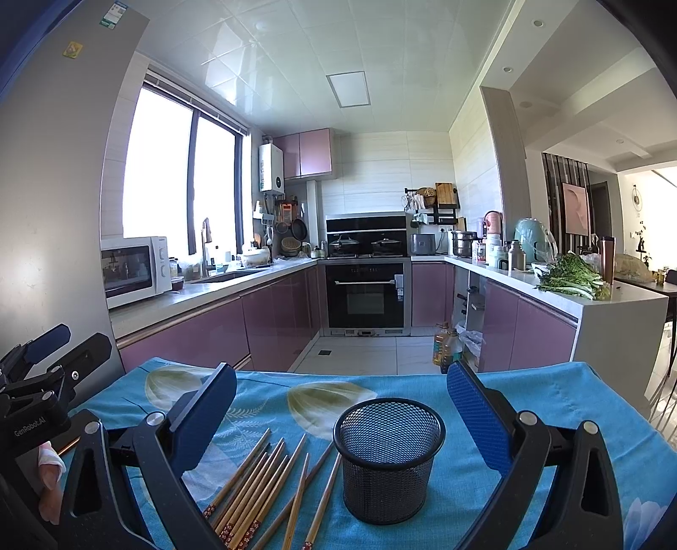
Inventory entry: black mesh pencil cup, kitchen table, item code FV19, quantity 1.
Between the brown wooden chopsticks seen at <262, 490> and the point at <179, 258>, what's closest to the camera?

The brown wooden chopsticks seen at <262, 490>.

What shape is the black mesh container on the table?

Round, like a cylinder

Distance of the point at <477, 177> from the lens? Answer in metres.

1.91 m.

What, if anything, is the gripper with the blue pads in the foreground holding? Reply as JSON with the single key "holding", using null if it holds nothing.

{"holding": null}

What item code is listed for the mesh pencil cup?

FV19

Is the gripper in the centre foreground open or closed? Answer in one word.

Open

